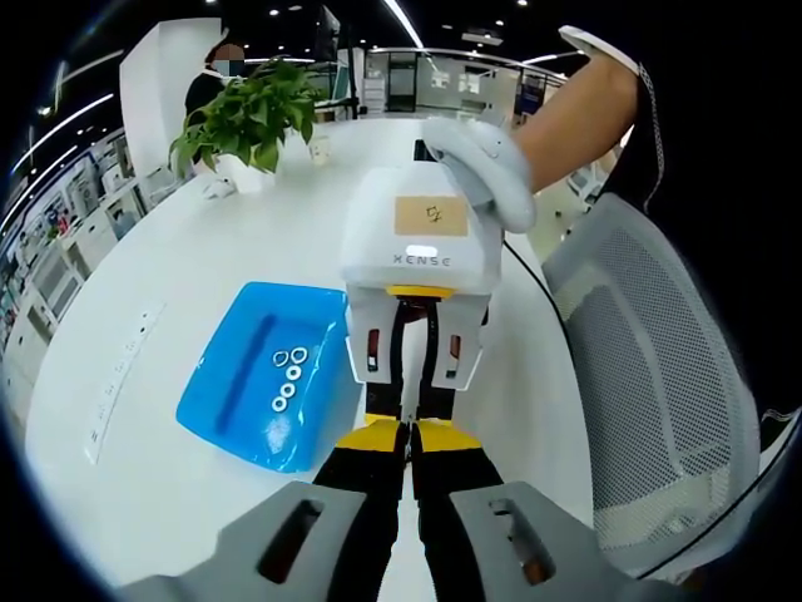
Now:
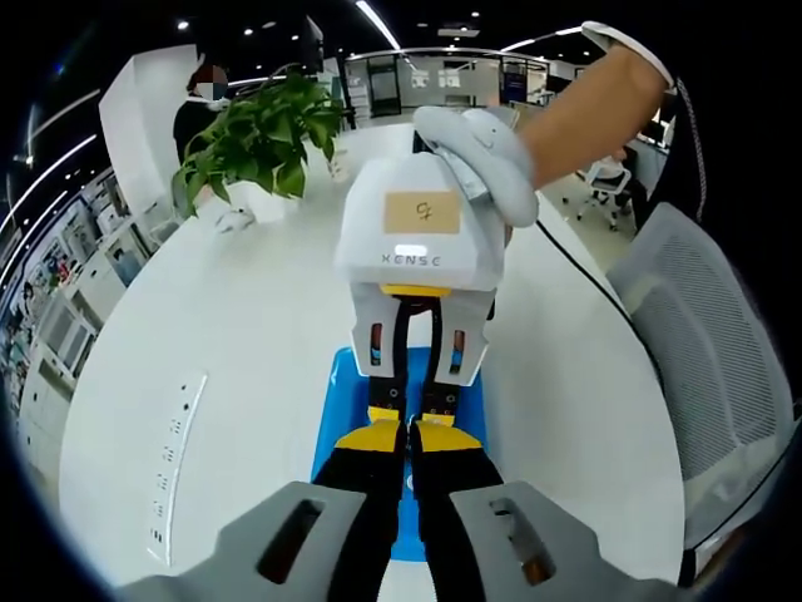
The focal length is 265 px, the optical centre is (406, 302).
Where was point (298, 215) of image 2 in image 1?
[275, 189]
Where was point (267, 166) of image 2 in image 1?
[248, 143]
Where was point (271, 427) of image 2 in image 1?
[194, 349]
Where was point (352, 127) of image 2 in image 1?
[354, 117]
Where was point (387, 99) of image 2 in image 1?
[403, 96]
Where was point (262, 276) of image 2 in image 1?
[226, 236]
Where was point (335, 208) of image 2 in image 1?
[304, 186]
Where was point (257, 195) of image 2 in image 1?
[239, 167]
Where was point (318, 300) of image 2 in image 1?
[260, 257]
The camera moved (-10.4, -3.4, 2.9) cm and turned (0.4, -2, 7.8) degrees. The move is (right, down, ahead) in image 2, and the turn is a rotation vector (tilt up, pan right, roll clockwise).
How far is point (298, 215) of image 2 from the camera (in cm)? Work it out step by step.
In image 1: (275, 189)
Lens distortion: too large to triangulate
Depth ≈ 54.1 cm
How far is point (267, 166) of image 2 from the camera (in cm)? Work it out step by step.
In image 1: (248, 143)
Lens distortion: too large to triangulate
Depth ≈ 39.0 cm
